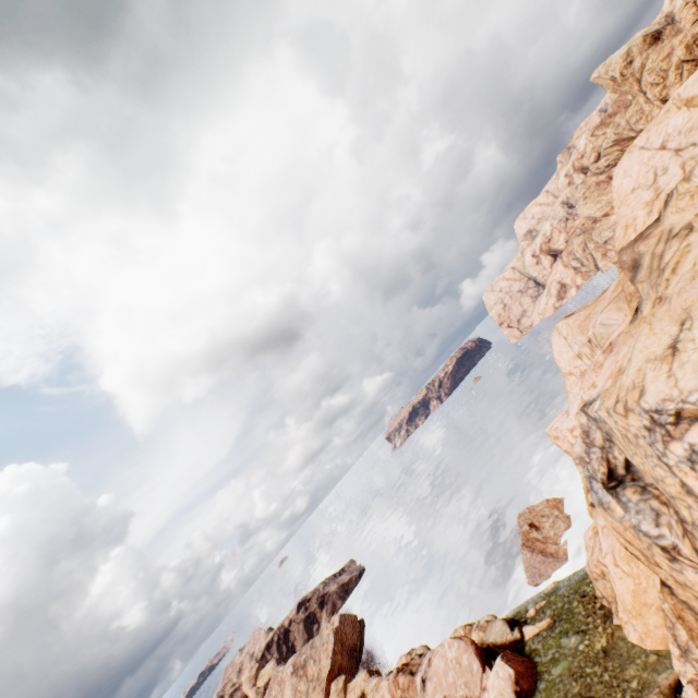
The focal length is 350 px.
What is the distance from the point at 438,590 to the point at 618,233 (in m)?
63.0

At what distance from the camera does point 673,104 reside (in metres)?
29.0

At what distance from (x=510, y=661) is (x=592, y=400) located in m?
31.5

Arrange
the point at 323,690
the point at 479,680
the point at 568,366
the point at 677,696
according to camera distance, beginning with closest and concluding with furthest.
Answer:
the point at 677,696
the point at 479,680
the point at 568,366
the point at 323,690

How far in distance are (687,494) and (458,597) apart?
188ft

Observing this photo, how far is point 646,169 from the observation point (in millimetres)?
31281

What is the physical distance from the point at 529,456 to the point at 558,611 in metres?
39.3

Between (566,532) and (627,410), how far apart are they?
44734 millimetres

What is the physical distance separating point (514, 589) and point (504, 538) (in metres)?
11.3

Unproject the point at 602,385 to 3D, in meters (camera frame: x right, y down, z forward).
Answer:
(11.55, 1.66, 15.89)

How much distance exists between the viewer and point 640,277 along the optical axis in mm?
23250

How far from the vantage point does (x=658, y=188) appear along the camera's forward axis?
30203mm

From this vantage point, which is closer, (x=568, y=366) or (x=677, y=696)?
(x=677, y=696)

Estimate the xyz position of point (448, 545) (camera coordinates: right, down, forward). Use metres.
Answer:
(20.78, 41.00, 72.69)

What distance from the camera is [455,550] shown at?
2719 inches

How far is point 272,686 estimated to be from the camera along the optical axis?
2916 inches

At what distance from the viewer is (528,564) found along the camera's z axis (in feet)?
154

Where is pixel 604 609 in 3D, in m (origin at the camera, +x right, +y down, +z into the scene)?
(22.90, 23.29, 31.25)

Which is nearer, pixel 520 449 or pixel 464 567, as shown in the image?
pixel 464 567

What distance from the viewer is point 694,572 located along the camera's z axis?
13.3 metres

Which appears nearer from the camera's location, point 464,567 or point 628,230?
point 628,230

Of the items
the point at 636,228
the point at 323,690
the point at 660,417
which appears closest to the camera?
the point at 660,417

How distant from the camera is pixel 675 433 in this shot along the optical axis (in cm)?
1180
